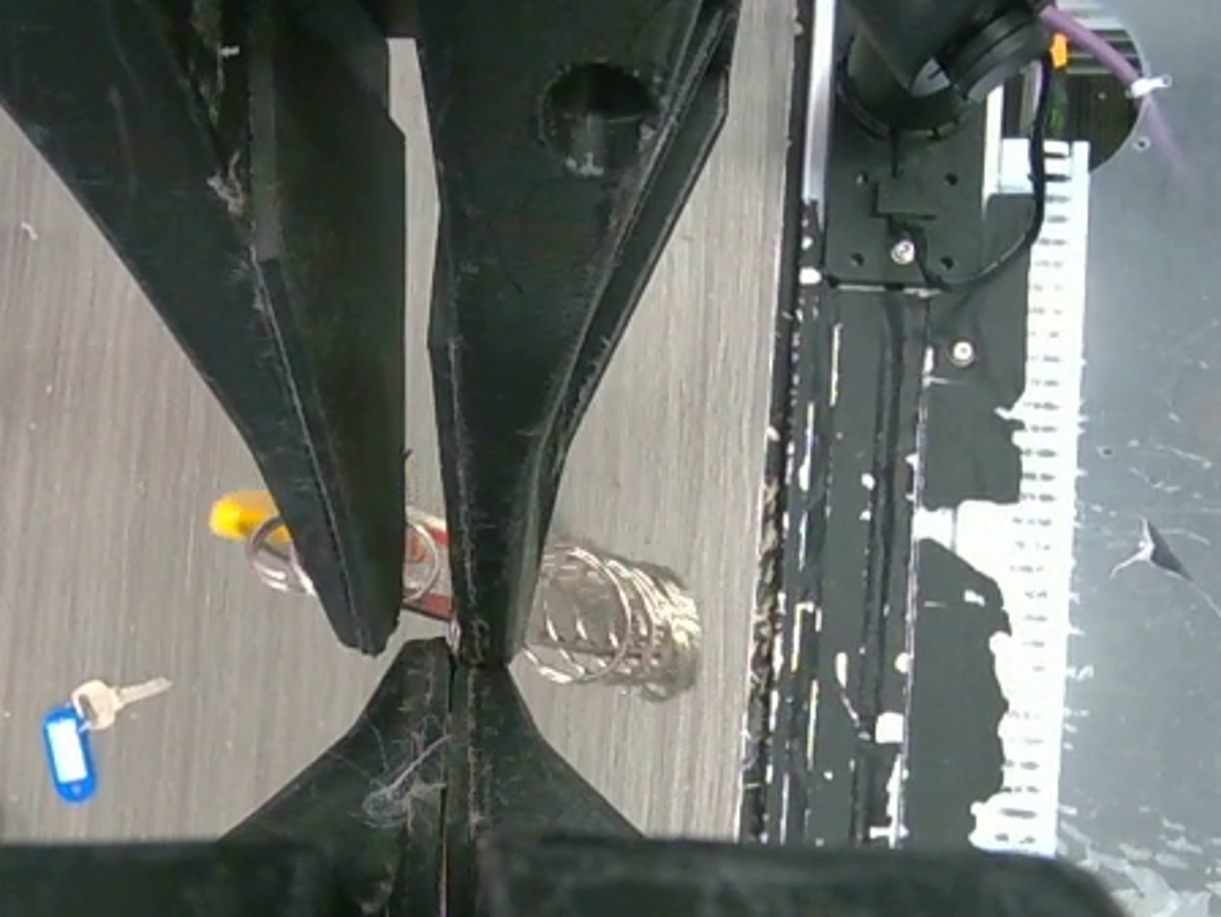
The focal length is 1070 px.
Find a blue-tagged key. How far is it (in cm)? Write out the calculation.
Pixel: (66, 730)
Edges: (63, 706), (76, 800)
Span in the image = √((76 - 63)² + (800 - 706)²) = 95 px
Actual span ≈ 4.8 cm
Distance from the camera = focal length × actual span / span in the image = 1070 × 4.8 / 95 = 54.1 cm
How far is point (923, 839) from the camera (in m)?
0.480
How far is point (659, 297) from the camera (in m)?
0.517
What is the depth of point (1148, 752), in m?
0.467
